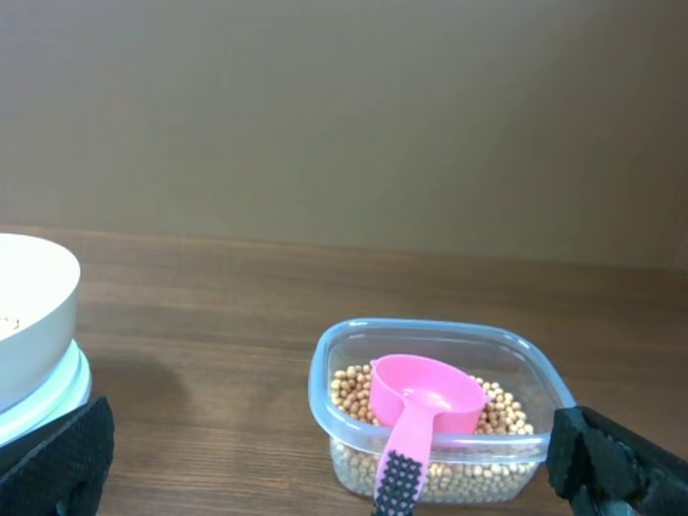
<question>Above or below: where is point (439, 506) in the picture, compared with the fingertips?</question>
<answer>Below</answer>
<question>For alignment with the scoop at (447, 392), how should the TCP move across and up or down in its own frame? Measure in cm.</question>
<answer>Right: 7.3 cm, then down: 14.3 cm</answer>
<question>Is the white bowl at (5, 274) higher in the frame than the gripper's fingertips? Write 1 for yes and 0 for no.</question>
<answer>1</answer>
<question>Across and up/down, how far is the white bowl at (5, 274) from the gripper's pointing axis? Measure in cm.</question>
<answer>Left: 25.8 cm, then down: 8.7 cm</answer>
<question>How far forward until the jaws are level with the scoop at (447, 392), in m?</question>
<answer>Approx. 0.178 m</answer>
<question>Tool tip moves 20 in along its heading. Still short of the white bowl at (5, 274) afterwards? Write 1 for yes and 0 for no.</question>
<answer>0</answer>
